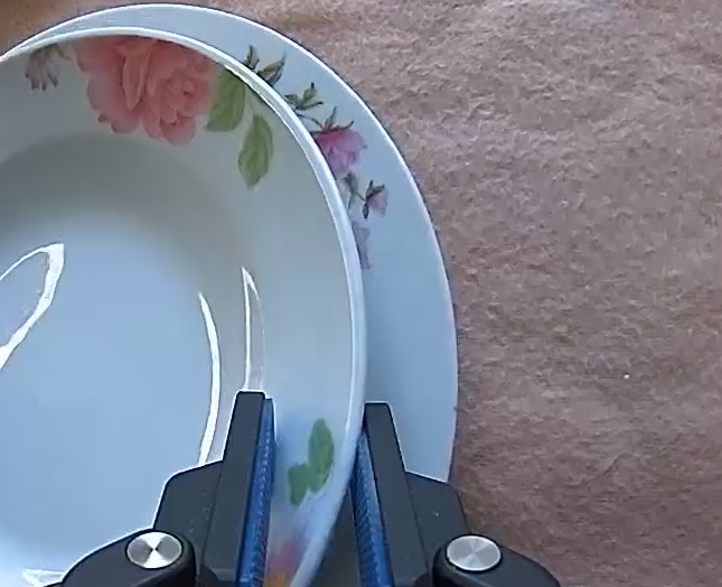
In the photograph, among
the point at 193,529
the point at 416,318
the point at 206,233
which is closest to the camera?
the point at 193,529

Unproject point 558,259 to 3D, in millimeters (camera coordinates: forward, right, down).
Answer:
(153, 45, -7)

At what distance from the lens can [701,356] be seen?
0.138 m

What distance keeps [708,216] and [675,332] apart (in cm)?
2.8

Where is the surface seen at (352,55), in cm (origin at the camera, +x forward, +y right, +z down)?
(17.8, -0.2, -6.4)

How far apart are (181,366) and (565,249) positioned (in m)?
0.091

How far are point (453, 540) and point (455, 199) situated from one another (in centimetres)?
9.6

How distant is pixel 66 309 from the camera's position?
0.557 feet

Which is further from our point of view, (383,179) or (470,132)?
(470,132)

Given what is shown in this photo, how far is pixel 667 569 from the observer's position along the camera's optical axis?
13.1cm

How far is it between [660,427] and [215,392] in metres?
0.098

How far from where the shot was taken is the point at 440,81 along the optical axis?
17.0cm

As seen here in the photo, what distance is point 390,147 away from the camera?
0.461 ft

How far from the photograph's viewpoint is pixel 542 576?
7.7cm

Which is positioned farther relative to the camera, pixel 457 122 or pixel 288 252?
pixel 457 122

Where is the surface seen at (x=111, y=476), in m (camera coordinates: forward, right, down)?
(0.154, -0.059, 0.045)

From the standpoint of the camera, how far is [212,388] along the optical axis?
0.492ft

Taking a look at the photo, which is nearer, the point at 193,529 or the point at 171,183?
the point at 193,529

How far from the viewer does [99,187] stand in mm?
170

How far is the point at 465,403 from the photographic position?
15.2 cm

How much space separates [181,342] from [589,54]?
4.79 inches

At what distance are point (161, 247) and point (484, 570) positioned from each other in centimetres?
11.4

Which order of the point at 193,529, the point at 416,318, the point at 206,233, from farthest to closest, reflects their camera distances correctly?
1. the point at 206,233
2. the point at 416,318
3. the point at 193,529
